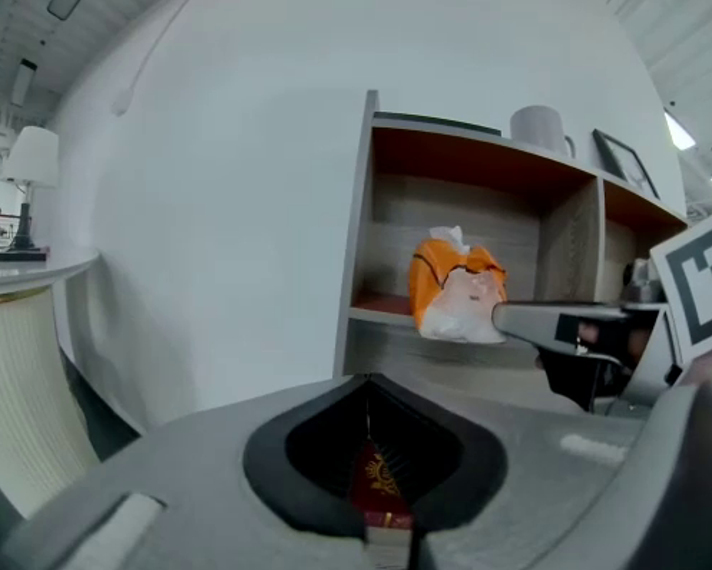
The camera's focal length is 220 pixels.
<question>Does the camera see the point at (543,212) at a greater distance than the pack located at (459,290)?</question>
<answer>yes</answer>
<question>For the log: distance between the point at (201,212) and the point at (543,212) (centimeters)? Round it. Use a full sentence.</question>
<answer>The distance separating the point at (201,212) and the point at (543,212) is roughly 66 cm.</answer>
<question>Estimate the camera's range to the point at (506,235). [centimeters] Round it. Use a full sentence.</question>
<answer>The point at (506,235) appears at a camera distance of 31 cm.</answer>
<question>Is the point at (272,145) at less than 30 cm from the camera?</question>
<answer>no</answer>
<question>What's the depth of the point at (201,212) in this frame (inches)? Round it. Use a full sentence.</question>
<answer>The point at (201,212) has a depth from the camera of 16 in.</answer>
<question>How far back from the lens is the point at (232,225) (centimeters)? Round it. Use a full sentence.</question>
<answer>From where the picture was taken, the point at (232,225) is about 39 cm away.</answer>
